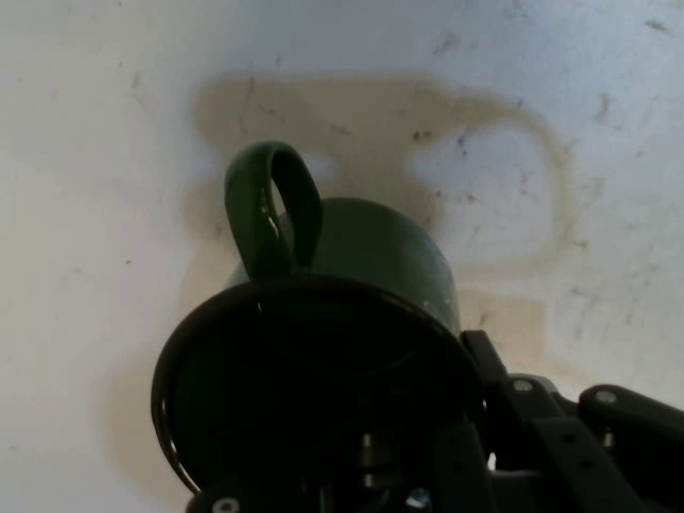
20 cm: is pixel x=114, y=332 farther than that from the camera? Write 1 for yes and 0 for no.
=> 1
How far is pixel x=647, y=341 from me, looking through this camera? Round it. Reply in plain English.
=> Pixel x=647, y=341 lies at roughly 25 cm from the camera.
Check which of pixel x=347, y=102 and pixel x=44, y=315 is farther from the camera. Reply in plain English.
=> Of pixel x=347, y=102 and pixel x=44, y=315, the one sitting further away is pixel x=44, y=315.
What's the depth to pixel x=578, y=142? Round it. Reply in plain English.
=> The picture puts pixel x=578, y=142 at a depth of 24 cm.
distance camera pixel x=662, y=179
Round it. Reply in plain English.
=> In camera coordinates, pixel x=662, y=179 has a depth of 23 cm.
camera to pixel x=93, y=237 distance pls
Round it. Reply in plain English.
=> Judging by eye, pixel x=93, y=237 is 27 cm from the camera.
